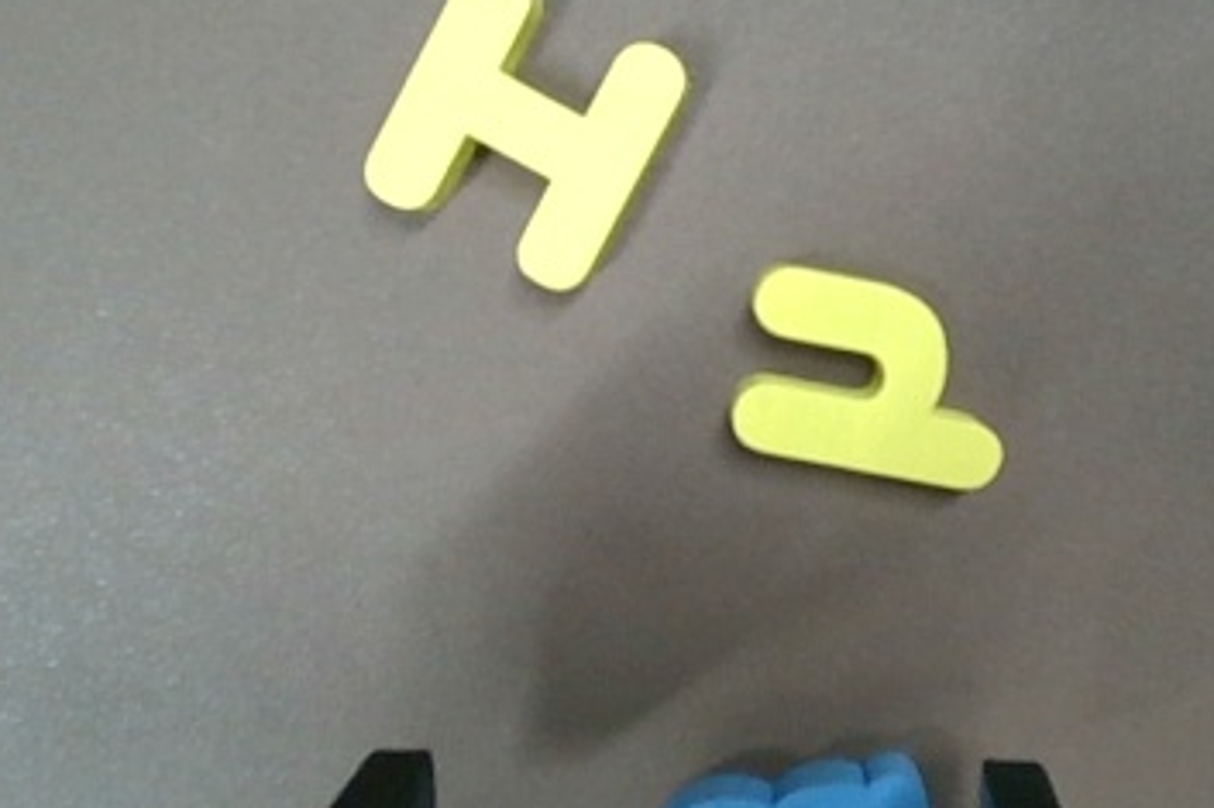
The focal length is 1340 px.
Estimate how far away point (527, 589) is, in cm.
17.2
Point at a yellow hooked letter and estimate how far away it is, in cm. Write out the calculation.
Location: (919, 373)
Edge pixels: (858, 476), (894, 287)
Size in pixels = sqrt((894 - 858)^2 + (476 - 287)^2) = 192 px
Physical size ≈ 2.4 cm
Depth = focal length * physical size / size in pixels = 1340 * 2.4 / 192 = 16.8 cm
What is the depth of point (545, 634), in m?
0.173
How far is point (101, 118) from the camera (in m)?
0.162
